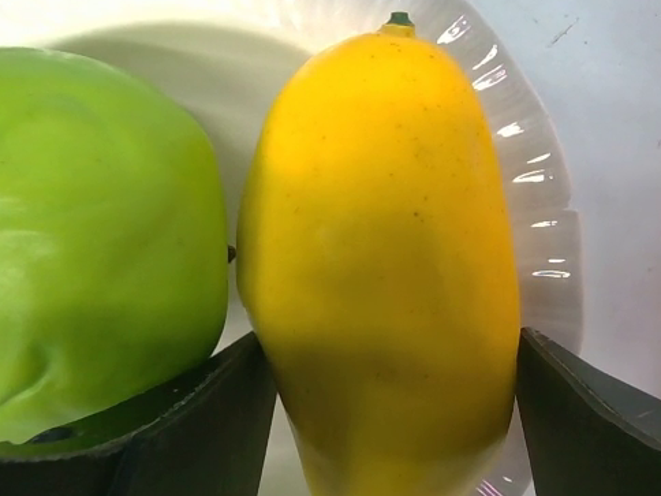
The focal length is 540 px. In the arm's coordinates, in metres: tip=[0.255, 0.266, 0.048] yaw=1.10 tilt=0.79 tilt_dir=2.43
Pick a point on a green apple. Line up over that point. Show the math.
Green apple: pixel (81, 234)
Going straight down, the gripper lands at: (392, 332)
Error right in the picture ~ -0.062 m
Error up in the picture ~ 0.030 m
Picture right, in the arm's axes = (cos(yaw), sin(yaw)) = (cos(1.10), sin(1.10)) = (0.454, 0.891)
Picture up, in the arm's axes = (-sin(yaw), cos(yaw)) = (-0.891, 0.454)
Move = error right * picture right + error up * picture up = -0.062 * (0.454, 0.891) + 0.030 * (-0.891, 0.454) = (-0.055, -0.042) m
Goal = tip + move = (0.255, 0.266) + (-0.055, -0.042) = (0.200, 0.224) m
Distance to move = sqrt((-0.055)**2 + (-0.042)**2) = 0.069 m
Lined up already (within 0.02 m)? 0.069 >= 0.02, so no
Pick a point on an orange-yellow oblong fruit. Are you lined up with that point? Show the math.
Orange-yellow oblong fruit: pixel (381, 249)
Going straight down, the gripper lands at: (392, 332)
Error right in the picture ~ -0.011 m
Error up in the picture ~ 0.026 m
Picture right, in the arm's axes = (cos(yaw), sin(yaw)) = (cos(1.10), sin(1.10)) = (0.454, 0.891)
Picture up, in the arm's axes = (-sin(yaw), cos(yaw)) = (-0.891, 0.454)
Move = error right * picture right + error up * picture up = -0.011 * (0.454, 0.891) + 0.026 * (-0.891, 0.454) = (-0.028, 0.002) m
Goal = tip + move = (0.255, 0.266) + (-0.028, 0.002) = (0.227, 0.268) m
Distance to move = sqrt((-0.028)**2 + 0.002**2) = 0.028 m
Lined up (within 0.02 m)? 0.028 >= 0.02, so no
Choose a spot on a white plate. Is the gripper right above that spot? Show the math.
White plate: pixel (537, 193)
Going straight down, the gripper lands at: (392, 332)
Error right in the picture ~ 0.059 m
Error up in the picture ~ 0.039 m
Picture right, in the arm's axes = (cos(yaw), sin(yaw)) = (cos(1.10), sin(1.10)) = (0.454, 0.891)
Picture up, in the arm's axes = (-sin(yaw), cos(yaw)) = (-0.891, 0.454)
Move = error right * picture right + error up * picture up = 0.059 * (0.454, 0.891) + 0.039 * (-0.891, 0.454) = (-0.008, 0.070) m
Goal = tip + move = (0.255, 0.266) + (-0.008, 0.070) = (0.247, 0.336) m
Distance to move = sqrt((-0.008)**2 + 0.070**2) = 0.070 m
Lined up (within 0.02 m)? 0.070 >= 0.02, so no
